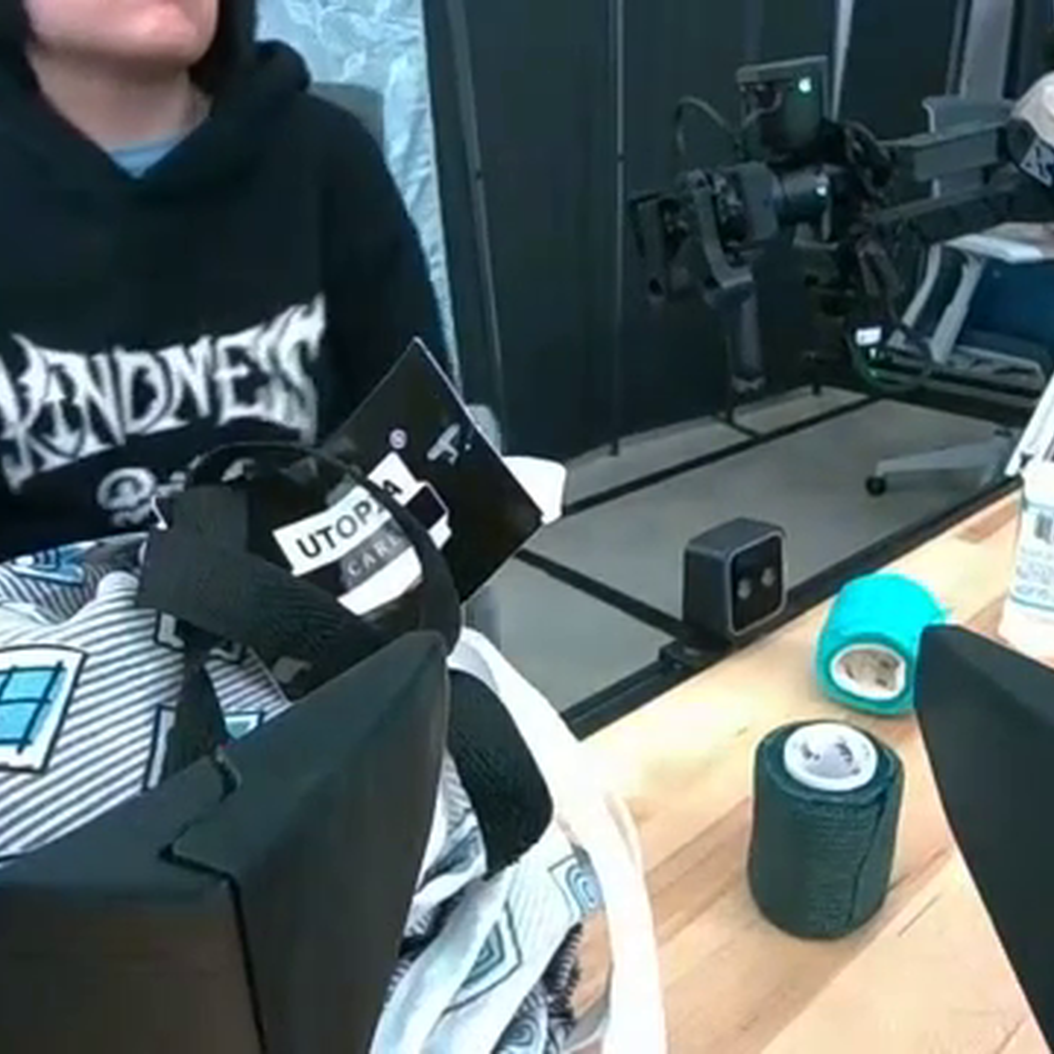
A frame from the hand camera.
Given a 1.7 cm finger opening, is the green tape roll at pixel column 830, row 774 too wide? Return a boolean. True
Would the green tape roll have to shift to the right or to the left to be centred horizontally in the shot? left
